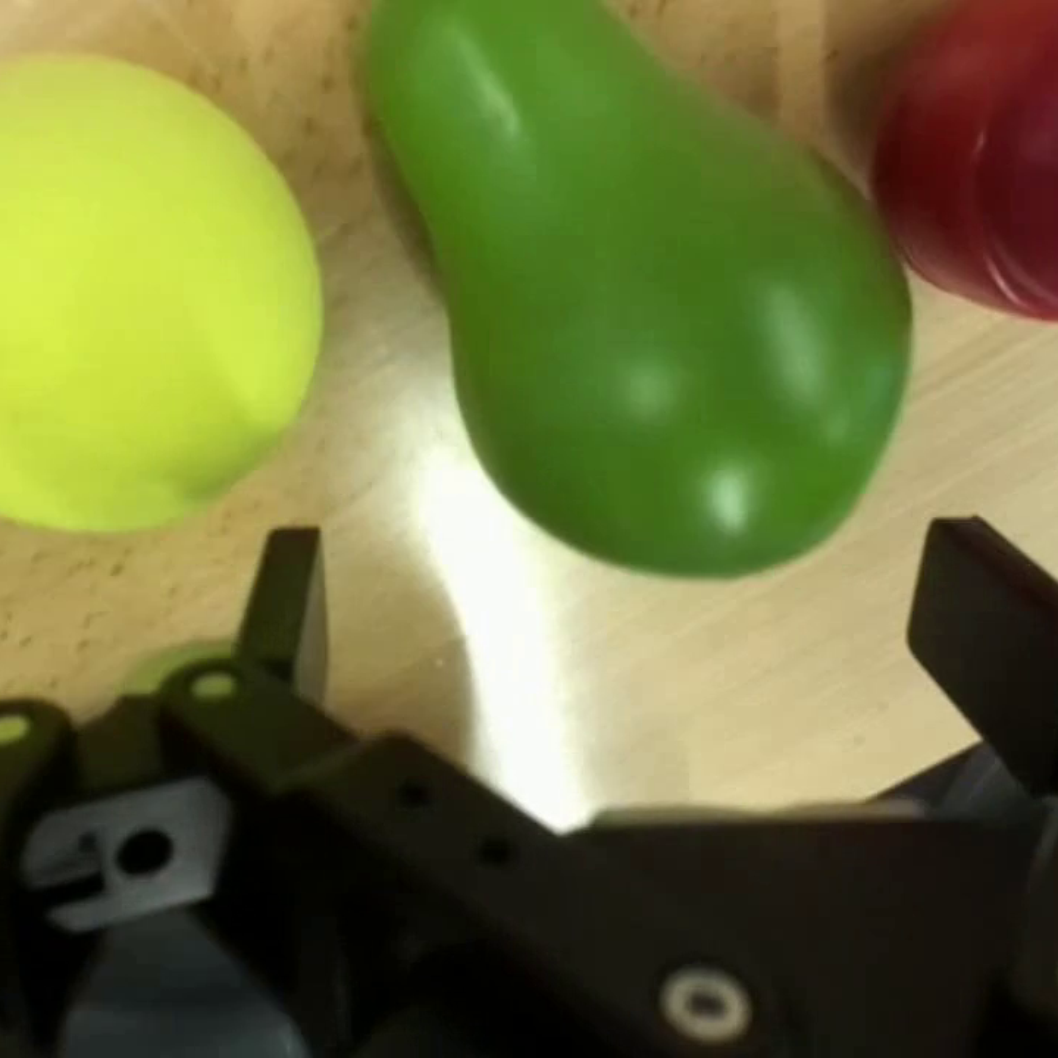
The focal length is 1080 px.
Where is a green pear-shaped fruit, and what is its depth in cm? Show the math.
Location: (672, 274)
Opposite edges: (452, 319), (859, 198)
Size in the image = sqrt((859 - 452)^2 + (319 - 198)^2) = 425 px
Physical size: about 5.7 cm
Depth = focal length * physical size / size in the image = 1080 * 5.7 / 425 = 14.5 cm
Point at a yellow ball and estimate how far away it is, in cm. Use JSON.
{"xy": [77, 288], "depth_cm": 11.7}
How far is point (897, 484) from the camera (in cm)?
22.6
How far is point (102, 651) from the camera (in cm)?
21.2
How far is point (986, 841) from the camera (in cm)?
9.0
